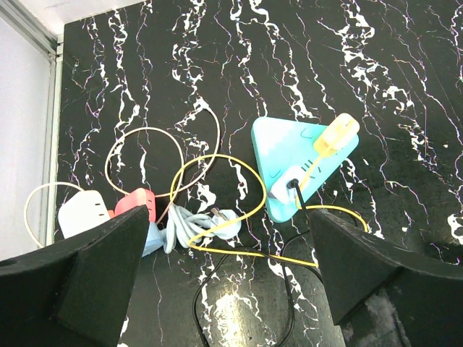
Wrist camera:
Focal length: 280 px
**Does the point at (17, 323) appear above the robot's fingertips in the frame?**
No.

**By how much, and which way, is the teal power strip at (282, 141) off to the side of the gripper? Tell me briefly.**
That's 6.3 centimeters right.

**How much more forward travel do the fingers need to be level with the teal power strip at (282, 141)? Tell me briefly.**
Approx. 18.1 centimeters.

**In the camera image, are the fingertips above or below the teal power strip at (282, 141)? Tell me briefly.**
In the camera image, the fingertips are below the teal power strip at (282, 141).

